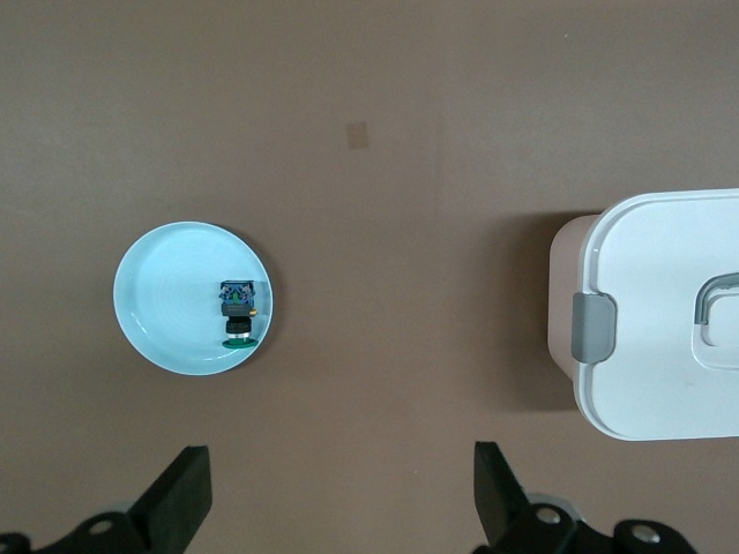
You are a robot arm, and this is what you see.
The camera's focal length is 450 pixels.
Dragging the component near x=238, y=311 to the left in the image: away from the centre or toward the centre?
away from the centre
In normalised coordinates running from -1 at the right edge to +1 at the left edge, is the box near x=658, y=312's horizontal coordinate negative or positive?
negative
